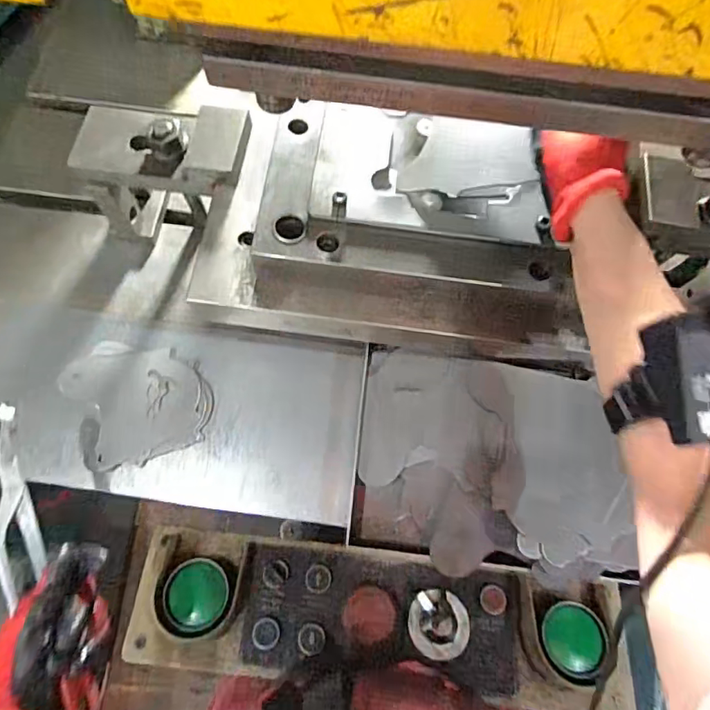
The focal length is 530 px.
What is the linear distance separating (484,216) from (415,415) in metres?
0.21

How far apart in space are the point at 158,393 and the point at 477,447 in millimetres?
355

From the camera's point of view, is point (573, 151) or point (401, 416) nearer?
point (573, 151)

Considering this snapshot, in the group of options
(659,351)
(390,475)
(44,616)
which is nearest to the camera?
(659,351)

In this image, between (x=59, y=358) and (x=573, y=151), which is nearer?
(x=573, y=151)

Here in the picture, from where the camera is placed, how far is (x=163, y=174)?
53.6cm

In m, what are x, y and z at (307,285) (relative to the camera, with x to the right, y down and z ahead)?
(-0.045, -0.066, 0.489)

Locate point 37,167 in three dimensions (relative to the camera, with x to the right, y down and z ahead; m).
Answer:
(-0.466, -0.275, 0.745)

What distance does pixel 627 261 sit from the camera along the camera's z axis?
34.3 centimetres

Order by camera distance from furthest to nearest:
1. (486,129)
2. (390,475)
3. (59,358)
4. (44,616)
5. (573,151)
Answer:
(59,358) → (390,475) → (486,129) → (44,616) → (573,151)

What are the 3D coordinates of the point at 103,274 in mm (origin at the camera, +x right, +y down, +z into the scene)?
(-317, -103, 651)

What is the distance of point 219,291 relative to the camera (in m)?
0.49

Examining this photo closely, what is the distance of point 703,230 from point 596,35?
1.834 ft

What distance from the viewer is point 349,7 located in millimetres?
125

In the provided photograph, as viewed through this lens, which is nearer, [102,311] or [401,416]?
[401,416]

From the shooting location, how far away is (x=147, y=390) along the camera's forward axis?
600mm

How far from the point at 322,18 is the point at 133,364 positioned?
0.55m

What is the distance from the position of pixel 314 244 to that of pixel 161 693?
1204 mm

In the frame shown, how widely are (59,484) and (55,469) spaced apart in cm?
2.0

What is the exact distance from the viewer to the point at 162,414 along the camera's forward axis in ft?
1.95

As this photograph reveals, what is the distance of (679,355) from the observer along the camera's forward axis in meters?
0.28

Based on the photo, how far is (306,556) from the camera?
642mm

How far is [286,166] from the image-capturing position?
472 mm
